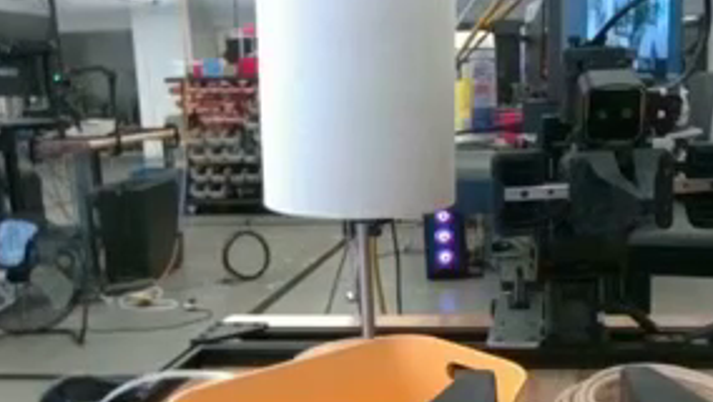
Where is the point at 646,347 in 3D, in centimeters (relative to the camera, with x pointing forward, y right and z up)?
(66.7, 25.0, -12.6)

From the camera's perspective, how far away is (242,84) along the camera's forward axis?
14.874ft

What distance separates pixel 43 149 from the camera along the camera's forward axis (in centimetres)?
371.7

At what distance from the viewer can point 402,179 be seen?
583 mm

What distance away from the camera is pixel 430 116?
58.6cm

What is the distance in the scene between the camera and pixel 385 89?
1.851ft

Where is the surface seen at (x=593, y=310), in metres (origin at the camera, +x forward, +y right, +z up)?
(0.690, 0.209, -0.096)

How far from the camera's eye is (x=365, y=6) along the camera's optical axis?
1.804 ft

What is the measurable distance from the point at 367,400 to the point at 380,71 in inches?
8.79

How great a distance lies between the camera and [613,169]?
1.812 feet

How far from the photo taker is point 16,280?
11.423ft

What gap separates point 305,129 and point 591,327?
31.1 cm

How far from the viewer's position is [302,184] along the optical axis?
0.59 meters

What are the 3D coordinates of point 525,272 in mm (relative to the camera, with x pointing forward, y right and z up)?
(725, 155, -65)
